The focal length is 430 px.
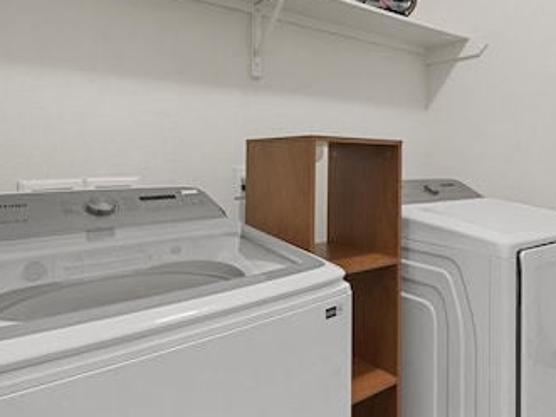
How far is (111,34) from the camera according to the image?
146 cm

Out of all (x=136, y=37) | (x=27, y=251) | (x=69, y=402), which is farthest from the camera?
(x=136, y=37)

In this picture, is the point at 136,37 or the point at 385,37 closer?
the point at 136,37

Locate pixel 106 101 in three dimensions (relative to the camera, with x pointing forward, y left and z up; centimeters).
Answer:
(148, 54, 35)

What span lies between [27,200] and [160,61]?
65cm

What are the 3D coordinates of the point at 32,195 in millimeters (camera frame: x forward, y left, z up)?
(1180, 595, 40)

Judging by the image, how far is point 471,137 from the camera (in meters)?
2.00

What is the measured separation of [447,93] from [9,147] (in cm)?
185

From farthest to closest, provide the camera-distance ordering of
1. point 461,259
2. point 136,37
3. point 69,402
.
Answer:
point 136,37
point 461,259
point 69,402

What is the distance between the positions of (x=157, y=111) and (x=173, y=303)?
0.97 metres

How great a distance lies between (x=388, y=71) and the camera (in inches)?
82.1

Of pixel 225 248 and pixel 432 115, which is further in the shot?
pixel 432 115

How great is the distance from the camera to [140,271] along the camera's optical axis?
1.10 metres

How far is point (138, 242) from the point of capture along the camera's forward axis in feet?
3.77

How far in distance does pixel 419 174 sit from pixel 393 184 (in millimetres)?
1048

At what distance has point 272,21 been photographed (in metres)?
1.59

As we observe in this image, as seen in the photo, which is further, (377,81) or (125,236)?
(377,81)

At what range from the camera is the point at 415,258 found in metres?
1.40

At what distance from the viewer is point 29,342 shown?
2.13ft

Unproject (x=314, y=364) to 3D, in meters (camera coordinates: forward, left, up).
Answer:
(0.87, -0.08, -0.30)

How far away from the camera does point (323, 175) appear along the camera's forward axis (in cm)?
187

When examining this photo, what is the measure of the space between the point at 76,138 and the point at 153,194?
1.18ft

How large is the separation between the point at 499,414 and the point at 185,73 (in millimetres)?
1487
